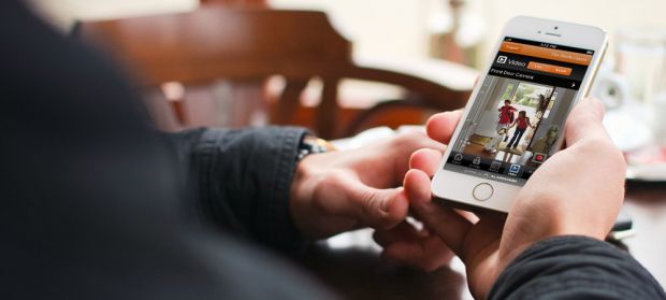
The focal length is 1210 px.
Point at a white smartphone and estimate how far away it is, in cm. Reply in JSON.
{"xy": [518, 111], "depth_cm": 76.2}
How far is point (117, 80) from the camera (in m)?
0.409
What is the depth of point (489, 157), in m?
0.755
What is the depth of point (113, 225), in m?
0.415
